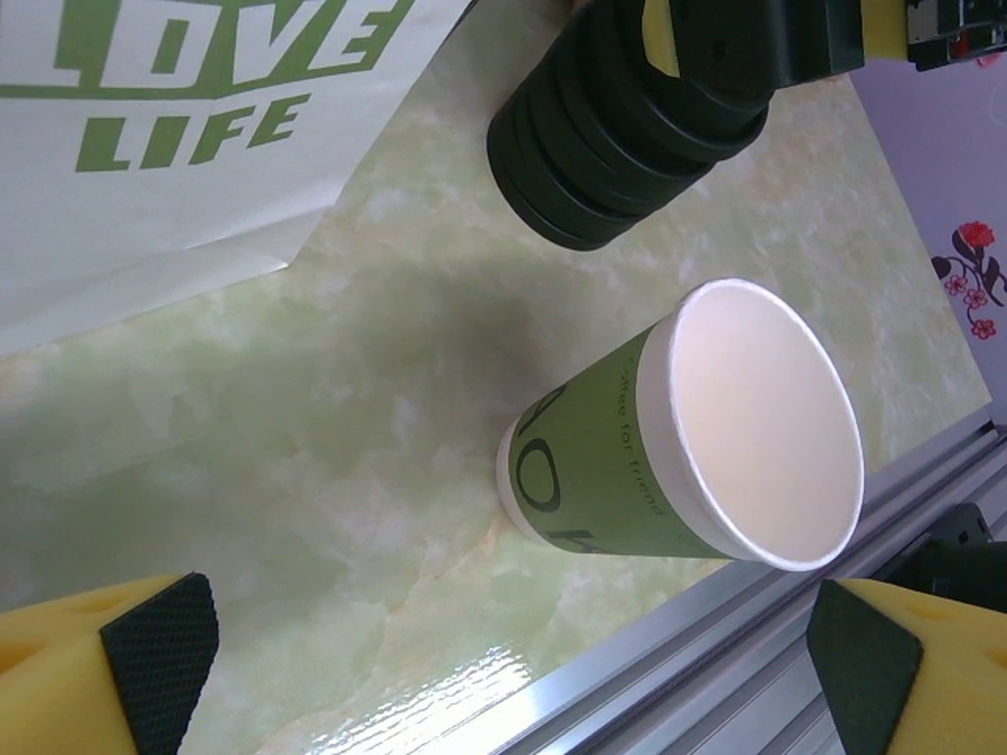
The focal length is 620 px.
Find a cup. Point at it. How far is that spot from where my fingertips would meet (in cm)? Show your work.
Where the fingertips would meet: at (510, 570), depth ≈ 9.5 cm
Cup: at (658, 471), depth ≈ 16.6 cm
Ahead = object depth - fingertip depth = 16.6 - 9.5 = 7.1 cm
Right of the fingertips ≈ 4.1 cm
Down from the fingertips ≈ -0.5 cm
Straight-line distance = sqrt(ahead^2 + right^2 + down^2) = sqrt(7.1^2 + 4.1^2 + (-0.5)^2) = 8.2 cm
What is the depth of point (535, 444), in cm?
22.5
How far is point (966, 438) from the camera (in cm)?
53.9
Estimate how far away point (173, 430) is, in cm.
19.5
